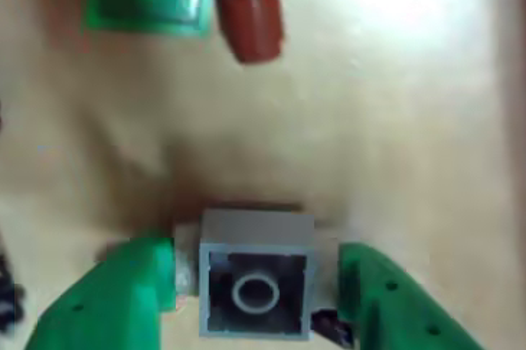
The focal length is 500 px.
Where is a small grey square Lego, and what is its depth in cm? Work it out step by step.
Location: (258, 259)
Edges: (255, 337), (259, 211)
Apparent span = √((259 − 255)² + (337 − 211)²) = 126 px
Real span ≈ 2.9 cm
Distance from the camera = focal length × real span / apparent span = 500 × 2.9 / 126 = 11.5 cm
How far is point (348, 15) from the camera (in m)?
0.112
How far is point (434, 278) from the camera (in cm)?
13.8
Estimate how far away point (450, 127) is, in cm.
12.2
